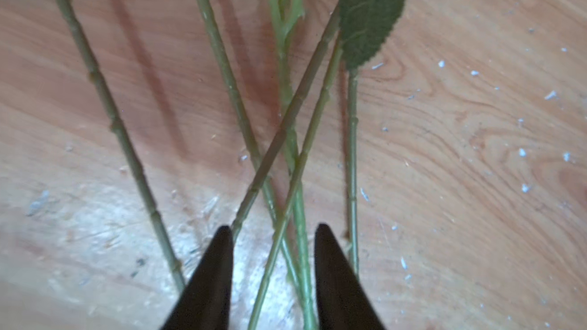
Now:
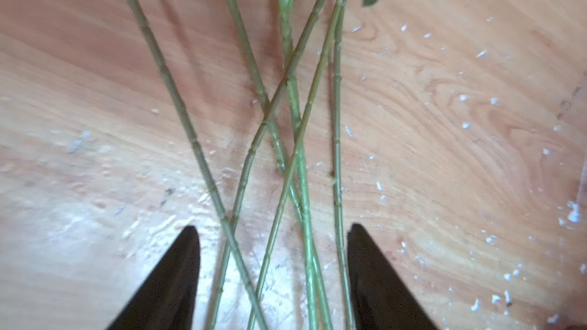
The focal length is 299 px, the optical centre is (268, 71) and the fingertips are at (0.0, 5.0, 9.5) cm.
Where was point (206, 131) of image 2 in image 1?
[183, 193]
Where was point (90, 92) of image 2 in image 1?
[50, 146]
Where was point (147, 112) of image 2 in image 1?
[114, 170]
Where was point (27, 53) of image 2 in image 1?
out of view
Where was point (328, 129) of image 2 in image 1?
[339, 192]
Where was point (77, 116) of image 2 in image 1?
[35, 174]
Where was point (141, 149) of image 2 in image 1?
[107, 212]
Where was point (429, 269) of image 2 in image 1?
out of view
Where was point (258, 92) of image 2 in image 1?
[247, 147]
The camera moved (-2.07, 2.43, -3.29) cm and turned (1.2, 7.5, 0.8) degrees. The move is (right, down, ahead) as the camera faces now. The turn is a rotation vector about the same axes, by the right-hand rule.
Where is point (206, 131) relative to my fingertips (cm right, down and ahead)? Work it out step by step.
In image 1: (183, 193)
Lens distortion: small
With the camera's turn undone = (183, 193) rotated by (-1.2, -7.5, -0.8) degrees = (140, 208)
Parallax in y = 208 - 131 = 77 px
Pixels from centre = 208 - 71 = 137 px
Depth = (focal length · move down - pixels from centre · move ahead) / parallax = (299 · 2.43 - 137 · (-3.29)) / 77 = (726.57 - (-450.73)) / 77 = 1177.3 / 77 = 15.3 cm
Right of the camera ≈ -3.2 cm
Down from the camera ≈ 2.9 cm
Offset = (right, down, depth) - fingertips = (-3.2, 2.9, 15.3) - (0.0, 5.0, 9.5) = (-3.2, -2.1, 5.8) cm
Would the fingertips close on that exact spot? no
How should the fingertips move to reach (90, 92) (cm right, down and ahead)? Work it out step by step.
In image 1: (50, 146)
Lens distortion: small
With the camera's turn undone = (50, 146) rotated by (-1.2, -7.5, -0.8) degrees = (-17, 166)
Parallax in x = -17 - 90 = -107 px
Pixels from centre = -17 - 268 = -285 px
Depth = (focal length · move right - pixels from centre · move ahead) / parallax = (299 · (-2.07) - (-285) · (-3.29)) / (-107) = (-618.93 - 937.65) / (-107) = -1556.58 / (-107) = 14.5 cm
Right of the camera = (x - centre x) · depth / focal length = (90 - 268) · 14.5 / 299 = -8.6 cm
Down from the camera = (y - centre y) · depth / focal length = (92 - 71) · 14.5 / 299 = 1.0 cm
Offset = (right, down, depth) - fingertips = (-8.6, 1.0, 14.5) - (0.0, 5.0, 9.5) = (-8.6, -4.0, 5.0) cm
Would the fingertips close on that exact spot? no
